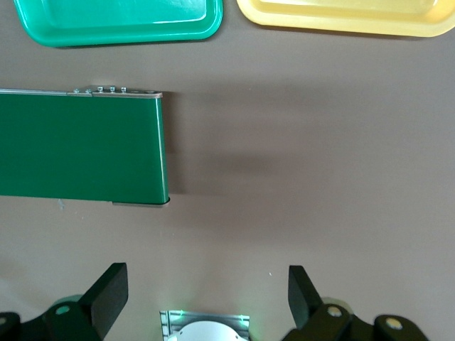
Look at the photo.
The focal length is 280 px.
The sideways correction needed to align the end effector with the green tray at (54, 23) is two hundred nineteen millimetres to the left.
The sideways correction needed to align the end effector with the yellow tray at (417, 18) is two hundred forty millimetres to the right.
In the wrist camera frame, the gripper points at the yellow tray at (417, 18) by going up.
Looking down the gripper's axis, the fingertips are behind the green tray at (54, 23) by two hundred twenty-eight millimetres.
